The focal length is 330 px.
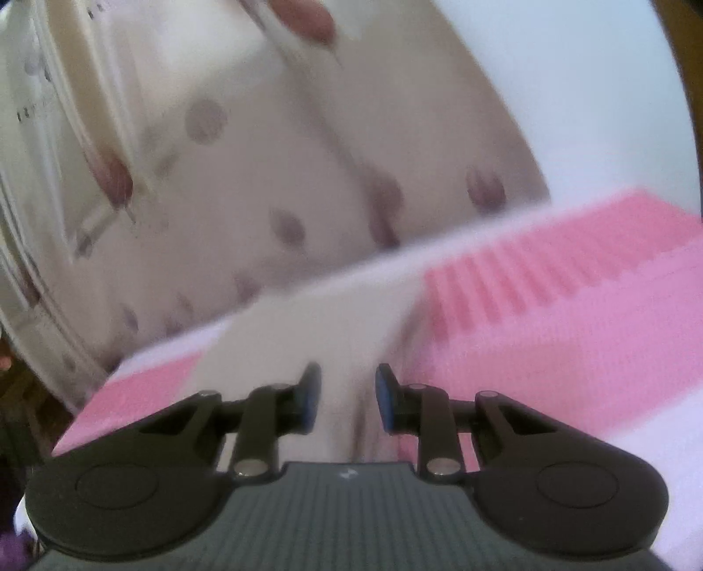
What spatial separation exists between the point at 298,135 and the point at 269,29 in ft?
0.556

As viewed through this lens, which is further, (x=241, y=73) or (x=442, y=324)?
(x=241, y=73)

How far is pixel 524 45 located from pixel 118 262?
34.28 inches

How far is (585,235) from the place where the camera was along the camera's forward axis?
0.962ft

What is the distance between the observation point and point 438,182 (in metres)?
0.428

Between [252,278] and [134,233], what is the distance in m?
0.274

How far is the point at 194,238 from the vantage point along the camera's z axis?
54.0 cm

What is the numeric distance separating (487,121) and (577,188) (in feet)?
0.585

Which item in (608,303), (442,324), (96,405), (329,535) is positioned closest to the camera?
(329,535)

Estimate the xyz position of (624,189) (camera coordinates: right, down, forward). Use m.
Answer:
(0.388, -0.149, 0.326)

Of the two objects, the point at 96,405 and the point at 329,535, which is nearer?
the point at 329,535

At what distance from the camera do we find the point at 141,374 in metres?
0.578

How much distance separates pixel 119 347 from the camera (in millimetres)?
728

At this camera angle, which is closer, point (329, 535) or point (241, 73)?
point (329, 535)

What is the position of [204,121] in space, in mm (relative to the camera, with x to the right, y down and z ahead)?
(-234, -276, 433)

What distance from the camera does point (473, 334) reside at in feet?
0.864

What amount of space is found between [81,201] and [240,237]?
434 mm

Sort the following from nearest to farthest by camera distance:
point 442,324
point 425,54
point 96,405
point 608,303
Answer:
1. point 608,303
2. point 442,324
3. point 425,54
4. point 96,405

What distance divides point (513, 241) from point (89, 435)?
0.774 m

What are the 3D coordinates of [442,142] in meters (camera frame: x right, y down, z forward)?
(0.125, -0.208, 0.404)

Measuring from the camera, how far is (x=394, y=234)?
0.478m

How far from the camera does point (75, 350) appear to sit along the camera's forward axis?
683mm

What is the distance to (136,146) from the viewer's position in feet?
1.455
